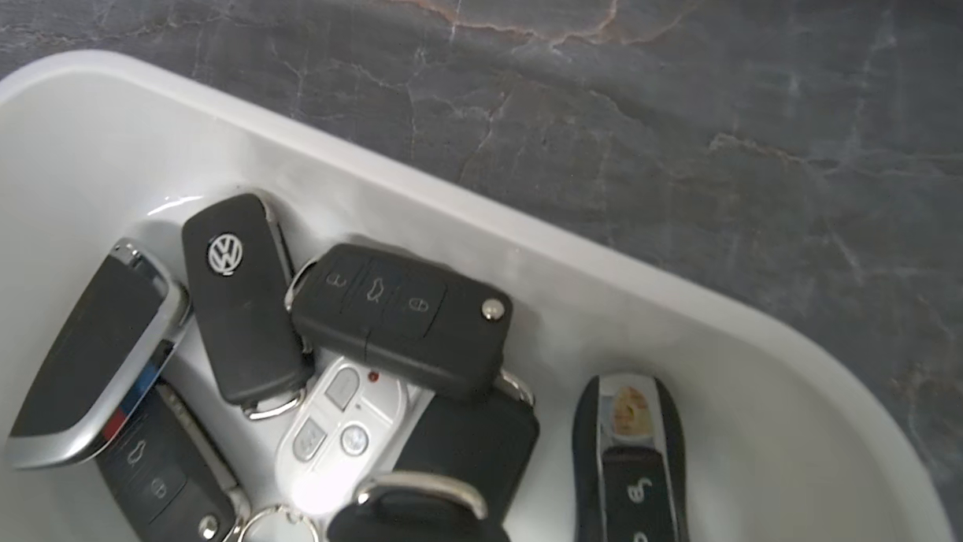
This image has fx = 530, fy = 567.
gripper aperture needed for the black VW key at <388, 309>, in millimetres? Maybe 33 mm.
